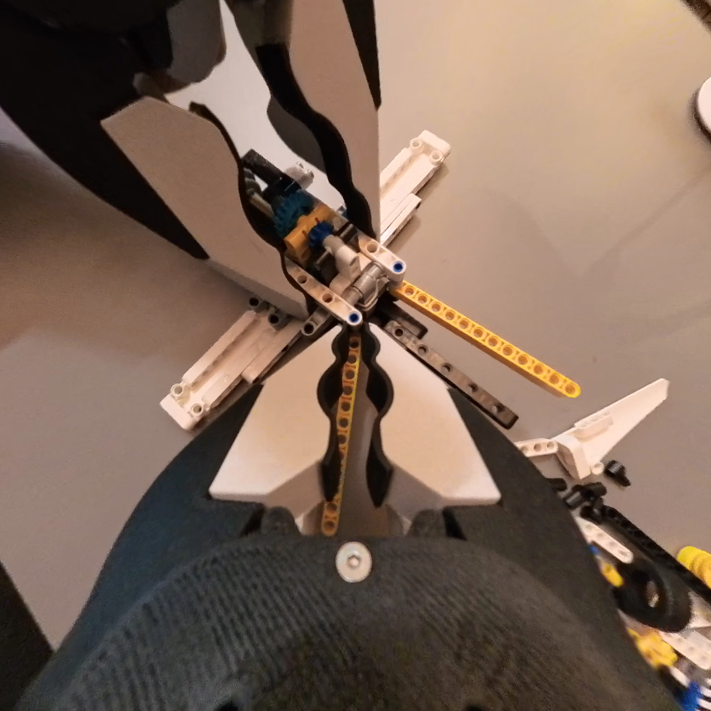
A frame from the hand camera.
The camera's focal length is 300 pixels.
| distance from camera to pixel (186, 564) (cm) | 5.3 |
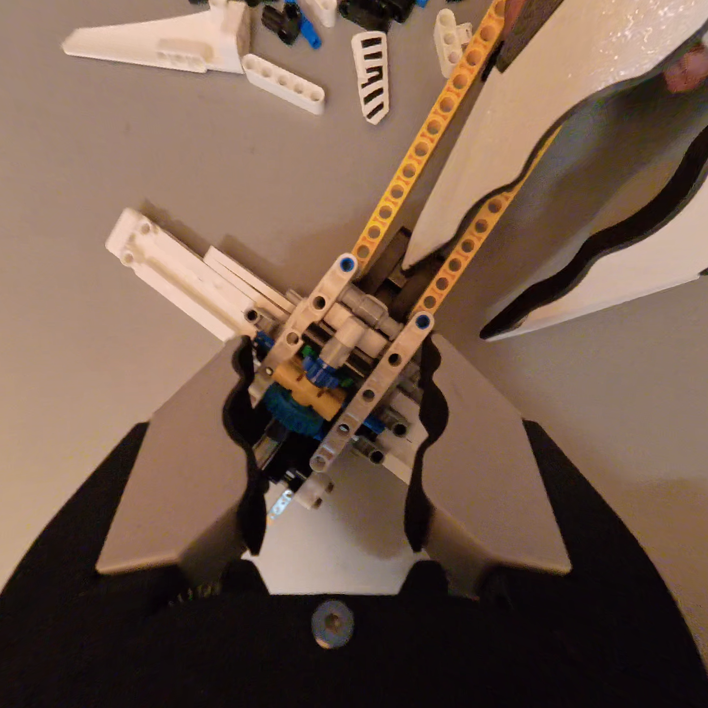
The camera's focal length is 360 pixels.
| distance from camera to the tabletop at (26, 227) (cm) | 17.3 |
